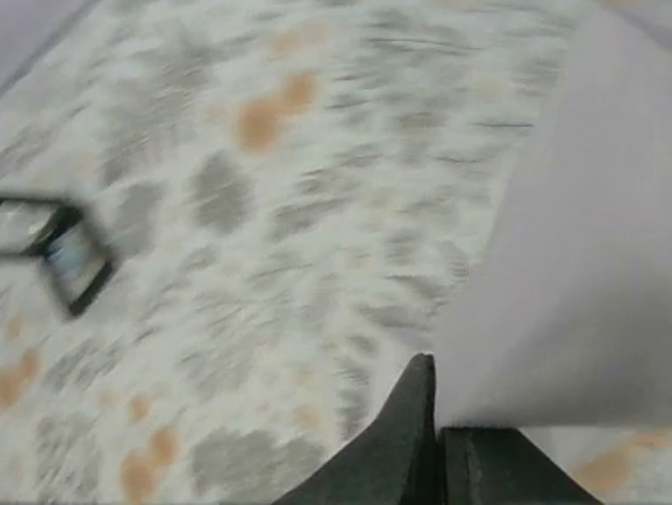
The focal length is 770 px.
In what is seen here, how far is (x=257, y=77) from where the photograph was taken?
557 millimetres

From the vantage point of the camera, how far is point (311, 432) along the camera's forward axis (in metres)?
0.515

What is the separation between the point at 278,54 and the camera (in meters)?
0.546

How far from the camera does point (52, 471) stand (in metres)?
0.681

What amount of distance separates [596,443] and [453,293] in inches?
4.63

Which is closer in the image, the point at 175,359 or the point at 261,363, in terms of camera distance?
the point at 261,363

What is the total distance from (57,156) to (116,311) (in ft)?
0.497

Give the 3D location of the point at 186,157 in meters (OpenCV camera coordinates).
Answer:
(-0.109, -0.070, 0.598)

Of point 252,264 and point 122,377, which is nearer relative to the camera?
point 252,264

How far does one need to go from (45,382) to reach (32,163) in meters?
0.189

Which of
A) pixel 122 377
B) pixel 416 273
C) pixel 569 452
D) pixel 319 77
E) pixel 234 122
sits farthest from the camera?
pixel 122 377

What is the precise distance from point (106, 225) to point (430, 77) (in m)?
0.311

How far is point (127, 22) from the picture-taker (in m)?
0.645

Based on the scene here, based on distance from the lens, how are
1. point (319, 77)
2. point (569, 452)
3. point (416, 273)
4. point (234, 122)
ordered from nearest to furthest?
point (569, 452) < point (416, 273) < point (319, 77) < point (234, 122)

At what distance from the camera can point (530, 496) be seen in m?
0.078

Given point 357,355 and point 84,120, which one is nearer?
point 357,355

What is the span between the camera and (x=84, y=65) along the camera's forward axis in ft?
2.212

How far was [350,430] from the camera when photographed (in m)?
0.496

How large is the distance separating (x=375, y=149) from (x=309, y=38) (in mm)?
96

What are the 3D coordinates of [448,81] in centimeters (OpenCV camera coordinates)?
(6.9, -10.3, 46.3)

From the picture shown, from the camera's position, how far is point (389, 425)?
0.103 metres

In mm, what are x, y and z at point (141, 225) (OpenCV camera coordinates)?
(-147, -20, 624)

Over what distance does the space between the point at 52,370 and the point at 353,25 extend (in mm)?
392
